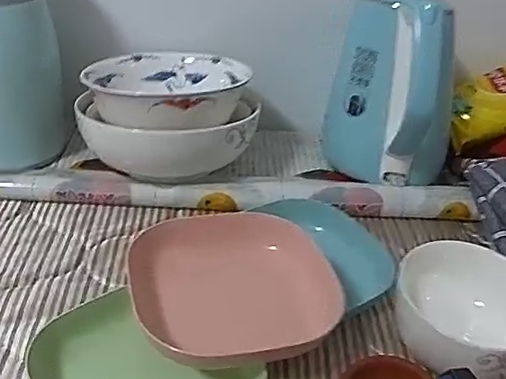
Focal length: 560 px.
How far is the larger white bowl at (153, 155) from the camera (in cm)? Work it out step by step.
Physical span ≈ 16.6 cm
Edges: (82, 136), (250, 141)
Span in pixels = √((250 - 82)² + (141 - 136)²) = 168 px
Distance from the camera = focal length · physical span / span in pixels = 560 · 16.6 / 168 = 55.3 cm
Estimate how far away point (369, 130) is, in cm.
55.1
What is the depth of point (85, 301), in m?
0.44
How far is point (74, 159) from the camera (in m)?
0.62
